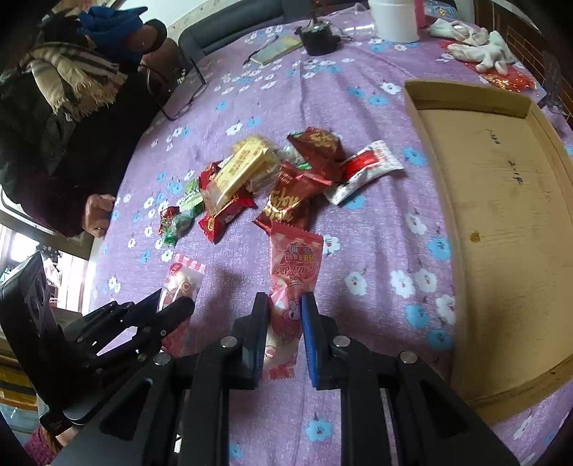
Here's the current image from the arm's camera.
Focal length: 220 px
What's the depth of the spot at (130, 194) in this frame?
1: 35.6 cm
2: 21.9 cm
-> 1
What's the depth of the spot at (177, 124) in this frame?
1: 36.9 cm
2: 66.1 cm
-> 1
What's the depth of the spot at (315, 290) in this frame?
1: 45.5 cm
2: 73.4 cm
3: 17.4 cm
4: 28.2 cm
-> 3
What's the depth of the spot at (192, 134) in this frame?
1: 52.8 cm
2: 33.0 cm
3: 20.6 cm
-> 2
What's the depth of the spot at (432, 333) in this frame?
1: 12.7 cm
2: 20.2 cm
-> 1
